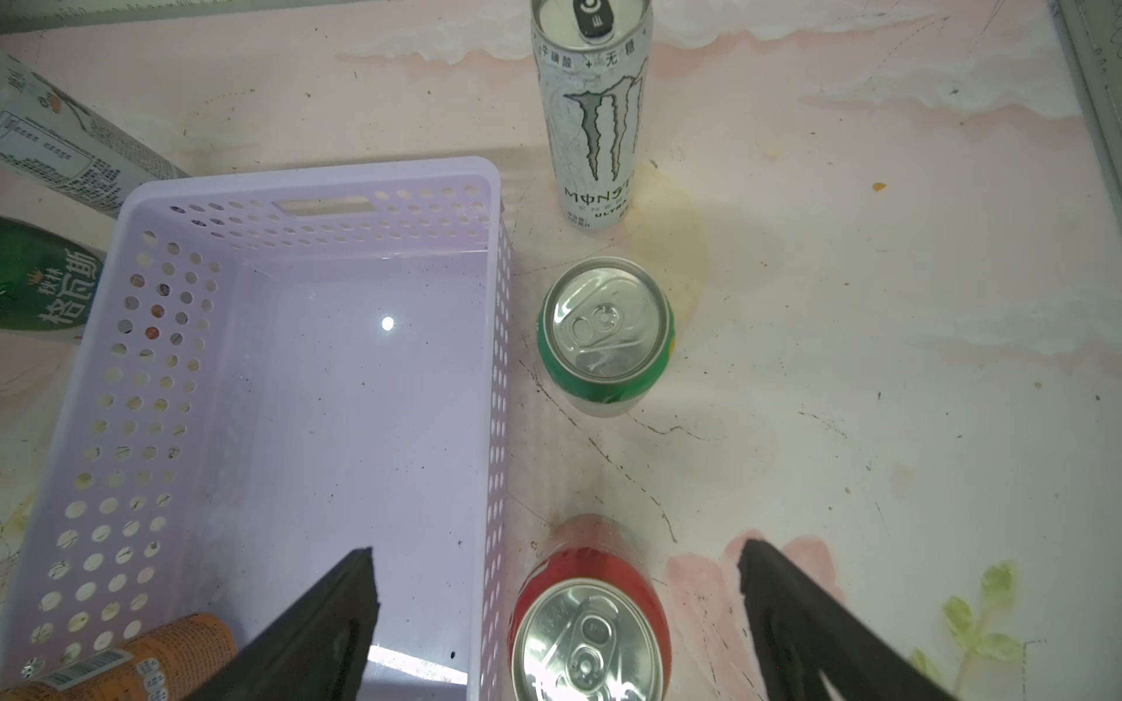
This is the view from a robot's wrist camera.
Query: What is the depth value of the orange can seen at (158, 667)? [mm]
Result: 216 millimeters from the camera.
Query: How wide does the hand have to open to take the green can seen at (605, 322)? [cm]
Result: It measures about 6.0 centimeters.
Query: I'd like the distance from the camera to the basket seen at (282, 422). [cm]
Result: Maybe 29.7 centimeters.
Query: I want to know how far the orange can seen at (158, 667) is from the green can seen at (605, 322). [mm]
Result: It comes to 302 millimeters.
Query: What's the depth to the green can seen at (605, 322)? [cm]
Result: Roughly 17.2 centimeters.
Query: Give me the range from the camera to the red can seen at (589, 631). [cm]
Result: I'd say 14.5 centimeters.
